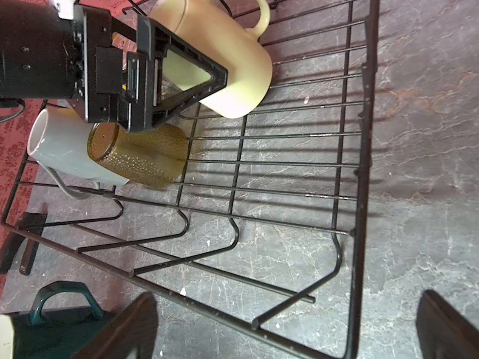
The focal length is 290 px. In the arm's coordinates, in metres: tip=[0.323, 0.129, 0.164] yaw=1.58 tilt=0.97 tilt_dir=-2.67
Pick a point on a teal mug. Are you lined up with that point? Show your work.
Teal mug: pixel (31, 341)
Spot straight below the gripper: (394, 286)
Offset right in the image ≈ -0.315 m
Offset up in the image ≈ -0.052 m
Image right, in the arm's axes = (cos(yaw), sin(yaw)) = (cos(1.58), sin(1.58)) = (-0.009, 1.000)
Image up, in the arm's axes = (-sin(yaw), cos(yaw)) = (-1.000, -0.009)
Move = offset right × image right + offset up × image up = -0.315 × (-0.009, 1.000) + (-0.052) × (-1.000, -0.009) = (0.055, -0.315) m
New position = tip + move = (0.323, 0.129) + (0.055, -0.315) = (0.378, -0.186) m
Length of the move = √(0.055² + (-0.315)²) = 0.320 m
Lined up (within 0.02 m)? 0.320 ≥ 0.02, so no
